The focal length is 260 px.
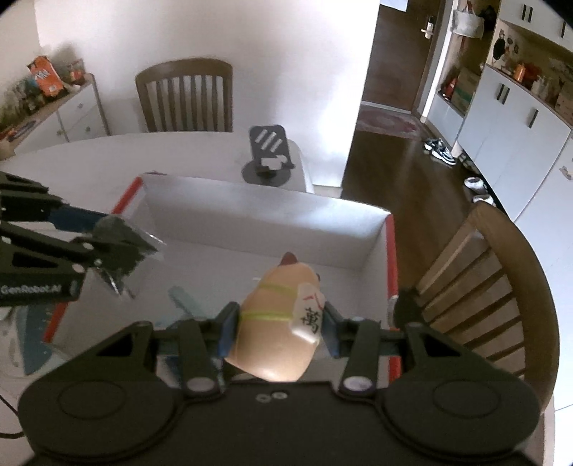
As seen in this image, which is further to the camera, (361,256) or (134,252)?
(361,256)

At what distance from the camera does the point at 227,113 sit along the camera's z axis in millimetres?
1037

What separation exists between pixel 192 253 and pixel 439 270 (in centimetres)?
58.1

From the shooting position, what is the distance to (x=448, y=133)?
1992mm

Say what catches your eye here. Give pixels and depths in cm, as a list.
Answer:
- pale blue strip (182,297): 29.1 cm
- box (325,230): 28.6 cm
- tag (309,315): 12.3 cm

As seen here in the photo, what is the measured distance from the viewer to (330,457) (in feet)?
0.116

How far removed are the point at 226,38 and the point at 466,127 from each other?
199.9cm

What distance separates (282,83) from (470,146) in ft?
5.615

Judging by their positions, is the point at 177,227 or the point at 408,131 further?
the point at 408,131

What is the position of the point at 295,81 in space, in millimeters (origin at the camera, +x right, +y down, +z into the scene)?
(68, -702, 995)

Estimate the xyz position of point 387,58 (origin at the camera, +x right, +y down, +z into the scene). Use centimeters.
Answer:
(107.6, -185.4, 201.6)

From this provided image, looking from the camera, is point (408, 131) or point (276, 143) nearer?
point (276, 143)

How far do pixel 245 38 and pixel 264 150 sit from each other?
0.828 metres

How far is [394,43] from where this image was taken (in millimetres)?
1873

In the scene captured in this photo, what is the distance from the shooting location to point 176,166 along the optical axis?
0.453 meters

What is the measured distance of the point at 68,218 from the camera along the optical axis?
15.2 cm

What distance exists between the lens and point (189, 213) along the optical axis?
30.5 cm

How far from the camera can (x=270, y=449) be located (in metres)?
0.038
